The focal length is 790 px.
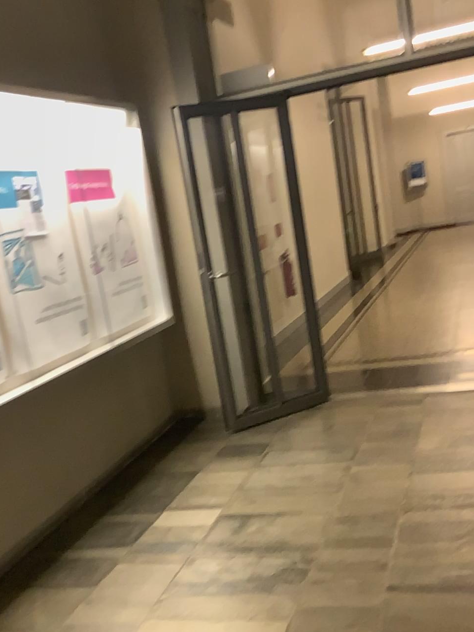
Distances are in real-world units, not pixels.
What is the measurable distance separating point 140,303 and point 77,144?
1.05 metres

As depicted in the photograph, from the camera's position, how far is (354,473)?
406cm

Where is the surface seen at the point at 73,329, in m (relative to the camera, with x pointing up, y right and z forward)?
(-0.07, -0.89, 4.27)

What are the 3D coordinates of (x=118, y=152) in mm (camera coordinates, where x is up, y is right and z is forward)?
(1003, -728, 4876)

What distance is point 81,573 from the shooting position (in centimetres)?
340

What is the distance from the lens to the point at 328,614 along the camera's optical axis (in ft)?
9.06

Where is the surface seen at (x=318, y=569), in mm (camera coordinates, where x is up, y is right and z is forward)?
(-1008, 322, 3105)

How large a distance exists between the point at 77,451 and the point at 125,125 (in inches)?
81.1

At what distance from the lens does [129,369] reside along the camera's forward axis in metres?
4.74

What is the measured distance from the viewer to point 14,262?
3808 mm

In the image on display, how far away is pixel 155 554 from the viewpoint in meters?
3.47

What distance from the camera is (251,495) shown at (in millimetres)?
3996

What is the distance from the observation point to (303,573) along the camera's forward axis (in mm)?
3097

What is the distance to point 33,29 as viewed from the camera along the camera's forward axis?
168 inches
